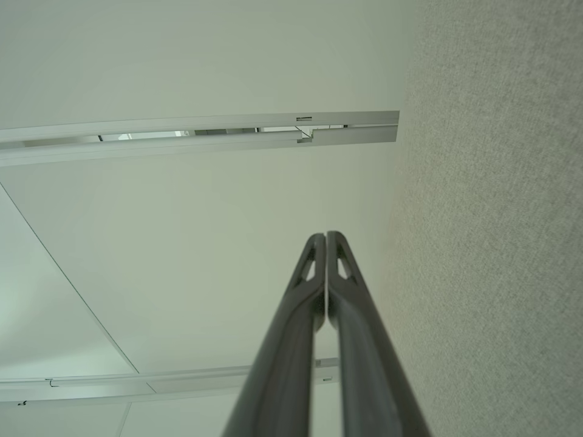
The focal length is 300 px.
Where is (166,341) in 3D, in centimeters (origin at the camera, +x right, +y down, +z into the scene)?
(-48.5, 47.7, 119.8)

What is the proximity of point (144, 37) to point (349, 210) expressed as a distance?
61.0 centimetres

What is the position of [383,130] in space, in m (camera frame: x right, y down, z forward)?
(0.219, -0.209, 0.701)

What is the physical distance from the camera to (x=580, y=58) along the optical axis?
0.118m

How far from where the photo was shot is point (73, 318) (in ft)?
3.497

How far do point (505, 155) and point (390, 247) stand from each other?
0.272 m

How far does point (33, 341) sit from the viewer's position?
1.134 m

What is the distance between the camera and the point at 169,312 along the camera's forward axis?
109.5 centimetres

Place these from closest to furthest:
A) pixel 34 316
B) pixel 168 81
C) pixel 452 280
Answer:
pixel 452 280
pixel 168 81
pixel 34 316

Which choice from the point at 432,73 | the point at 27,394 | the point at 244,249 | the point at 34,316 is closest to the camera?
the point at 432,73

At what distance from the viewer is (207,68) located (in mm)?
633

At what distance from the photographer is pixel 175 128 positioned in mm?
715

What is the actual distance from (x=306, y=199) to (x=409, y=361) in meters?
0.519

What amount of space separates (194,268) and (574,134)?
3.185 feet

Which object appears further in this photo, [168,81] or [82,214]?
[82,214]

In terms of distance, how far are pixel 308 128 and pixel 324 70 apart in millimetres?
130

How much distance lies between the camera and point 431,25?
0.263 meters

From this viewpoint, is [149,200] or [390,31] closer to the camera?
[390,31]

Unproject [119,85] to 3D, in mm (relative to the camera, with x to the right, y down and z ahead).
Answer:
(-367, -284, 659)

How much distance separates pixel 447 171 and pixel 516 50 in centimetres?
10.1

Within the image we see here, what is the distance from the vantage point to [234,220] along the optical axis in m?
0.859

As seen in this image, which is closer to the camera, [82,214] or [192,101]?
[192,101]

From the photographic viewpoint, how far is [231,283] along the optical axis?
3.306 ft
